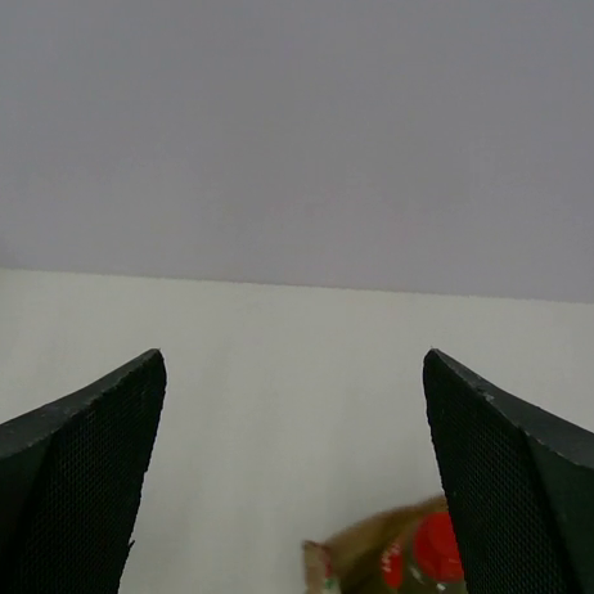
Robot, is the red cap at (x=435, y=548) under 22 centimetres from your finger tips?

Yep.

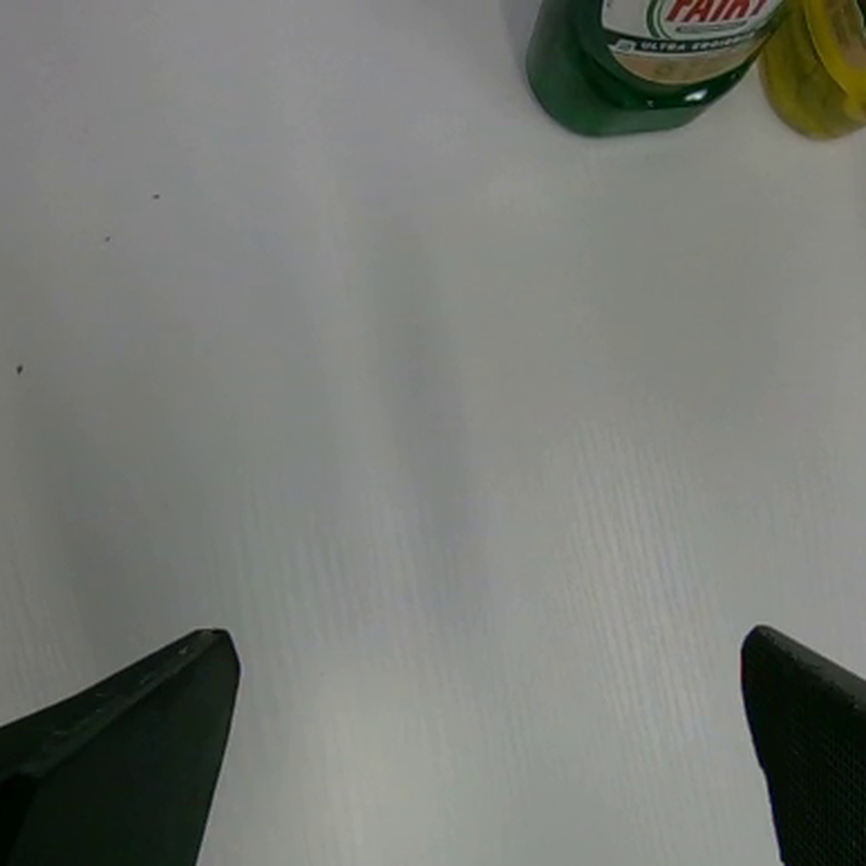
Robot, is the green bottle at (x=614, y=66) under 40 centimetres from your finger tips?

Yep.

